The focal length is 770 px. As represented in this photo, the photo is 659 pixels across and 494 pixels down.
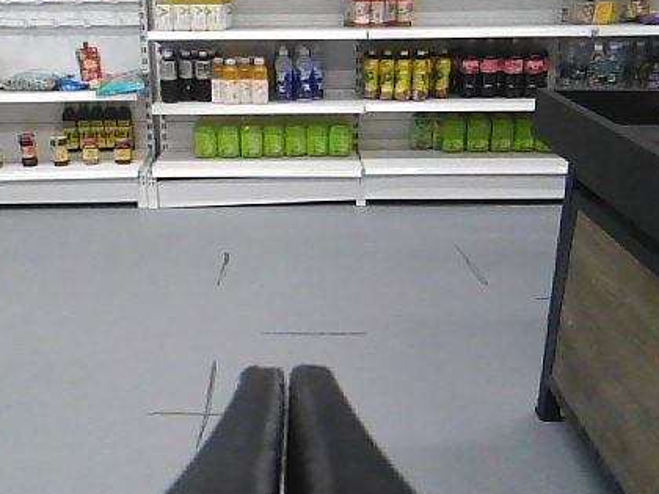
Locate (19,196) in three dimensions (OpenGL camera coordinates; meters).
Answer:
(-1.278, 0.207, -3.149)

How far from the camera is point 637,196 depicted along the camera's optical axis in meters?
1.201

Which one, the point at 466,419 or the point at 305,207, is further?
the point at 305,207

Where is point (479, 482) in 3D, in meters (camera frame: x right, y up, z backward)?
(0.299, -0.474, -1.606)

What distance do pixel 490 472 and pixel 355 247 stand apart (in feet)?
4.261

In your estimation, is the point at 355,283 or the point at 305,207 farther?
the point at 305,207

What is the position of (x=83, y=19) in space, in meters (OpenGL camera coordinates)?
(-1.060, 0.982, -3.294)

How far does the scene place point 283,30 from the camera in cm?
315.4

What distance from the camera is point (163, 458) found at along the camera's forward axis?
64.58 inches

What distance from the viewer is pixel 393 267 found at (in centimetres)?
265.9

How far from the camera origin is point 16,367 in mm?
1976

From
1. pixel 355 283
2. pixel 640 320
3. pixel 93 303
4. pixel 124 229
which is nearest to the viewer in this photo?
pixel 640 320

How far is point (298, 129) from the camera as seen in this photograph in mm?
3334

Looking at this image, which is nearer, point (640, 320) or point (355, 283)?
point (640, 320)

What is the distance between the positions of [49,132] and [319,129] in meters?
1.222

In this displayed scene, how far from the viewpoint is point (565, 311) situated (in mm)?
1668

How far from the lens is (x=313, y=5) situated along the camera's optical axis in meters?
3.343

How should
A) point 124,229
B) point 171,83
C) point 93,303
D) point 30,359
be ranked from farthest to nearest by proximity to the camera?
point 171,83
point 124,229
point 93,303
point 30,359

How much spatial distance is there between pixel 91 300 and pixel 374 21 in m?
1.658

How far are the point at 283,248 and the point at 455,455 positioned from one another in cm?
127.3

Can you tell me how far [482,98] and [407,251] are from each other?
3.014 ft

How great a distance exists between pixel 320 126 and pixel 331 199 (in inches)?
13.26

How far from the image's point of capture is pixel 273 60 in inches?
130.88
